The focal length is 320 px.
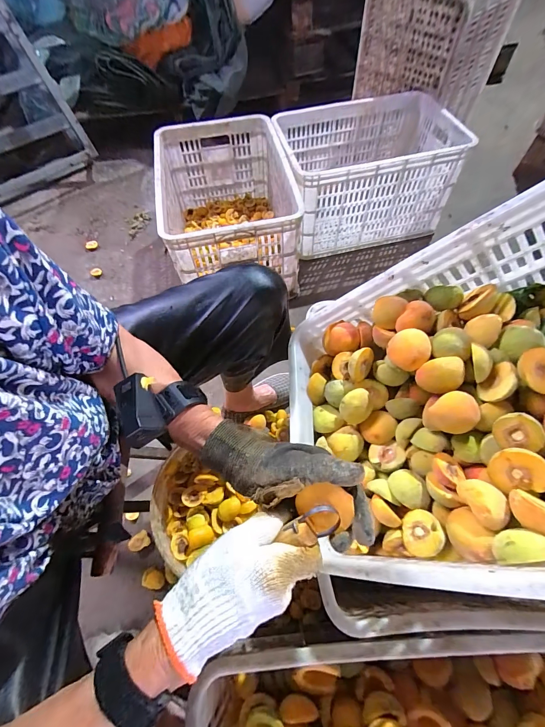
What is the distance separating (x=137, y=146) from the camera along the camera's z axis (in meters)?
1.383

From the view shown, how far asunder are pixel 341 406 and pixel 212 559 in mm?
271

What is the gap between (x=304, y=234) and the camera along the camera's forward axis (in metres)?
0.965

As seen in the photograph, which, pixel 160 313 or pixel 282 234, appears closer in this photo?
pixel 160 313

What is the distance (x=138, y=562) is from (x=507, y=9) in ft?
5.662

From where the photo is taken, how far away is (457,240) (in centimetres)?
38.2

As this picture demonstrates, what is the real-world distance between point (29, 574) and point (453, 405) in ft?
1.444

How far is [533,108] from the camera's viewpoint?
1.263 meters

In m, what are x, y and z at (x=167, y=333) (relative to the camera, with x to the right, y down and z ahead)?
(-0.142, -0.040, 0.429)

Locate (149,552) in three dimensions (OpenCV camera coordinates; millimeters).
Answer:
(-261, 402, 673)

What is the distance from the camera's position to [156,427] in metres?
0.286

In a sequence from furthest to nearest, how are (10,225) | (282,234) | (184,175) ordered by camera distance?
(184,175)
(282,234)
(10,225)

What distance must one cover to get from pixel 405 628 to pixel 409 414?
25.4cm

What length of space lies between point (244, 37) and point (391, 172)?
100.8 centimetres

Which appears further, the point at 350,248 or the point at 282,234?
the point at 350,248

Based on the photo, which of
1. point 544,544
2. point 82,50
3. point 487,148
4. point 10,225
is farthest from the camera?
point 487,148

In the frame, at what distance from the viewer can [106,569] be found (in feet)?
1.331

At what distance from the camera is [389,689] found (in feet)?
1.344

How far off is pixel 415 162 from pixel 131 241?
92.3 centimetres

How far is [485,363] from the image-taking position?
0.367 meters

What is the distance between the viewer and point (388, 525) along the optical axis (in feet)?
1.310

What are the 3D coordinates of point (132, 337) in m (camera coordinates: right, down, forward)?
(-0.161, -0.030, 0.364)
